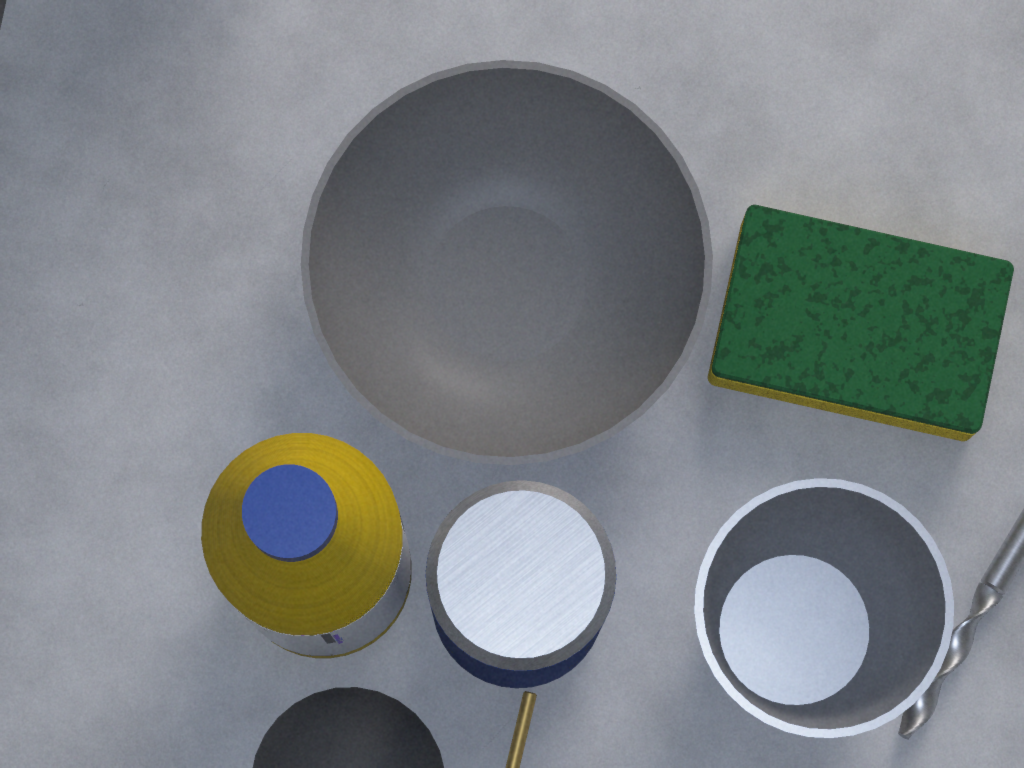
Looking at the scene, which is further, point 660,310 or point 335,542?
point 660,310

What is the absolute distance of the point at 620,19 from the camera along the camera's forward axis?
1217 mm

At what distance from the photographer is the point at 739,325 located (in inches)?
46.03

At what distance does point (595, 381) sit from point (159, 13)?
227 mm

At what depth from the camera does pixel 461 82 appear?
1167mm

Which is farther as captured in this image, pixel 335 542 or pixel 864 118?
pixel 864 118

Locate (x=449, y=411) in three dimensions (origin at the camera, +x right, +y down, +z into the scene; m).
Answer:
(-0.024, 0.010, 1.175)

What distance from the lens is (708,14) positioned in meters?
1.217

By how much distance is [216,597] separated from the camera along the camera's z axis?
3.874 ft

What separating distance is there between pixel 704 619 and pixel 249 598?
0.530 ft

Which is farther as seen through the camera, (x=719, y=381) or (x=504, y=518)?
(x=719, y=381)

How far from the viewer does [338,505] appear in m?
1.005

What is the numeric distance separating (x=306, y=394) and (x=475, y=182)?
4.16 inches

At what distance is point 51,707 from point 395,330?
0.640ft

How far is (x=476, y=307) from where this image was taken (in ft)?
3.919

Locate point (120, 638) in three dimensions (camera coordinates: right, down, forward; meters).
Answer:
(-0.150, 0.097, 1.178)

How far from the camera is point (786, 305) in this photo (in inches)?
46.08
